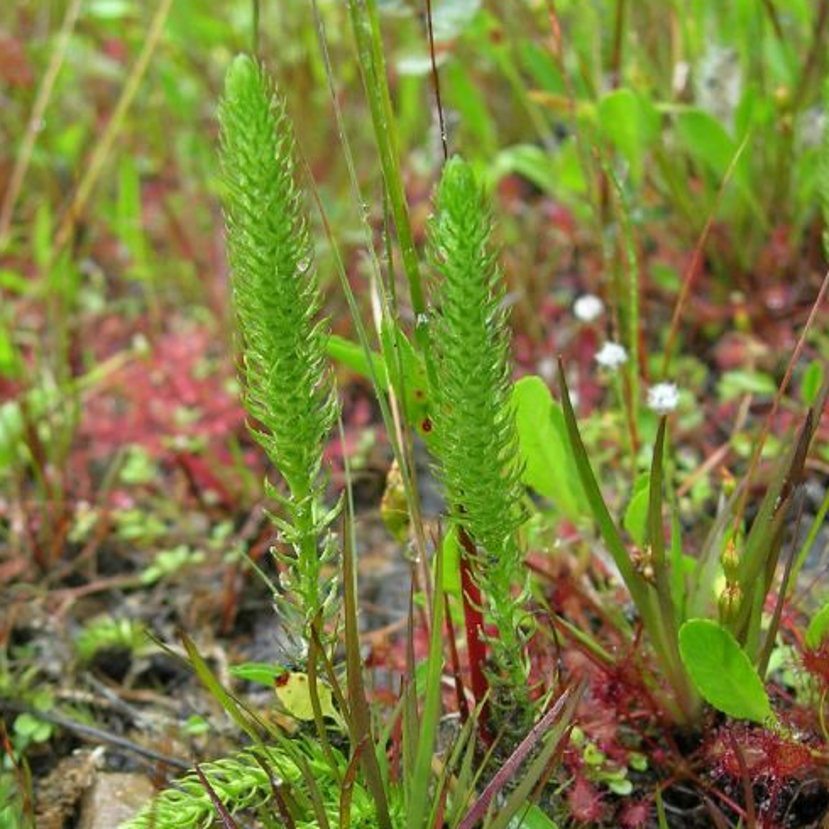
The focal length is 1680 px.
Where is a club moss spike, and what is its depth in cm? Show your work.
Location: (281, 340)
Endpoints: (246, 56), (301, 655)
Size in the image = √((301 - 246)² + (655 - 56)²) = 602 px
Actual size ≈ 5.6 cm
Depth = focal length · actual size / size in the image = 1680 · 5.6 / 602 = 15.6 cm
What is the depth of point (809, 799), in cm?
18.3
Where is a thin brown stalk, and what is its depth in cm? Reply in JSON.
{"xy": [51, 75], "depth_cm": 28.6}
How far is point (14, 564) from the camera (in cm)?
24.9
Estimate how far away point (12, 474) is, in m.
0.259
